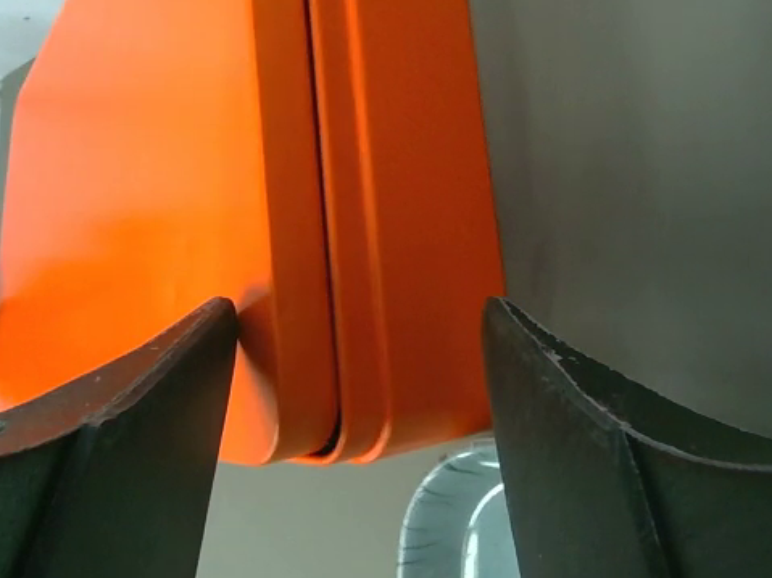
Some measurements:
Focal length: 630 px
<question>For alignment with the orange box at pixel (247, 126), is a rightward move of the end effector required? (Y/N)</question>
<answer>N</answer>
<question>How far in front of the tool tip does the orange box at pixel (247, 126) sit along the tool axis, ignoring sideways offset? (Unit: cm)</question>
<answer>3.1 cm</answer>
